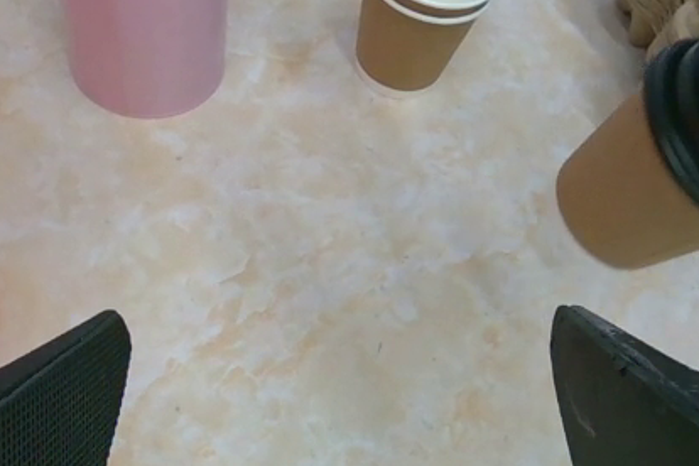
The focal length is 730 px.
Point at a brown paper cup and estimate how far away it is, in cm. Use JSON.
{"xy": [639, 222], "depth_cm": 31.5}
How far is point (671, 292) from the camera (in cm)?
49.5
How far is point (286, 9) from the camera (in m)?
0.562
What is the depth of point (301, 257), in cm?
45.8
